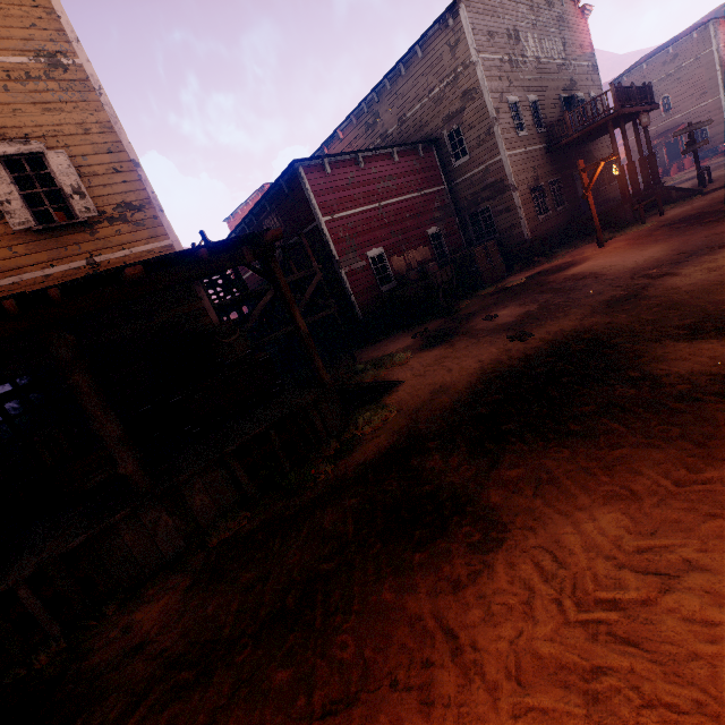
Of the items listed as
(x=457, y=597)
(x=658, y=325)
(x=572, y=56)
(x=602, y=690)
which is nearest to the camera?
(x=602, y=690)

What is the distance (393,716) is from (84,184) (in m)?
10.2

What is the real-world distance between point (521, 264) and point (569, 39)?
1546cm

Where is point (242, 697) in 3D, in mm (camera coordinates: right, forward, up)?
(-893, 2709, -2502)

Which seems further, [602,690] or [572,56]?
[572,56]

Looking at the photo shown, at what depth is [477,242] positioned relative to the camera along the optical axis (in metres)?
18.5

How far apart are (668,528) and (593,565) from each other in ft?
2.12

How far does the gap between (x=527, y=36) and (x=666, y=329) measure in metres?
19.9

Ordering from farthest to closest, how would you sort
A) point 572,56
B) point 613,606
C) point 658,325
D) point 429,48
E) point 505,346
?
point 572,56 → point 429,48 → point 505,346 → point 658,325 → point 613,606

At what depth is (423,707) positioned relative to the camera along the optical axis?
2.22 meters

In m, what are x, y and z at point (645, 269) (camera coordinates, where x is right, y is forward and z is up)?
(7.12, 9.13, 2.35)

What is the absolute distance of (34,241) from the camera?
23.7ft

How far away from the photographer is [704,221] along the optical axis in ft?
37.9

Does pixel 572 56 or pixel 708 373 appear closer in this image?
pixel 708 373

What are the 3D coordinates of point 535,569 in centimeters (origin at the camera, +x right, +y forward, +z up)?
(132, 276, -158)

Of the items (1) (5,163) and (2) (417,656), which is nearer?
(2) (417,656)

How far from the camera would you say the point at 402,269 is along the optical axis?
1584 cm

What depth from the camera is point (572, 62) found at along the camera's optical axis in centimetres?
2062

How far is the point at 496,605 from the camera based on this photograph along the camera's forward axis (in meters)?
2.61

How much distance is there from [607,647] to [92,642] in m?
4.98

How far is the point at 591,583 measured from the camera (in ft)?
8.13

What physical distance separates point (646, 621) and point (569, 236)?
66.9 feet

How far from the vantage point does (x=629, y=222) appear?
52.5 feet
